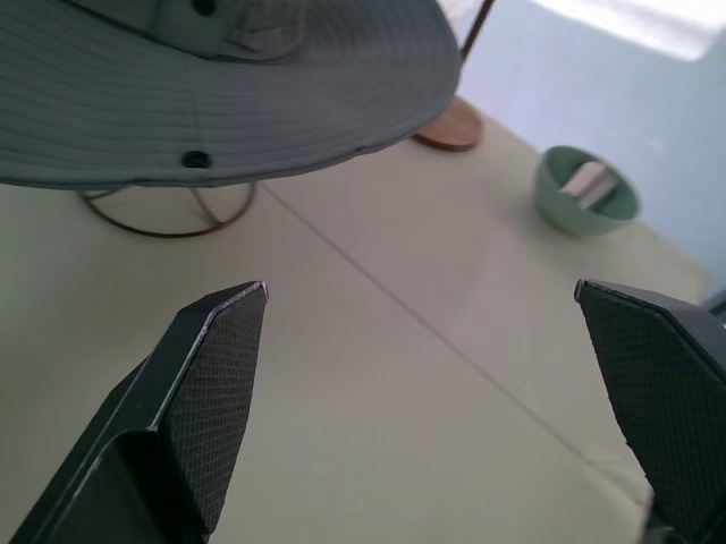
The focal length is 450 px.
### Relative to the camera, is the surface at (548, 436) nearer than the surface at (672, 308)?
no

### Relative to the camera, is the surface at (518, 401) nearer than the surface at (241, 209)?
yes

### Relative to the camera, is the surface at (643, 31) nearer than the surface at (413, 292)?
no

### Work out how far the surface at (114, 229) is from the camera's viewpoint. (Unit: centimetres) No need to be exact.
38

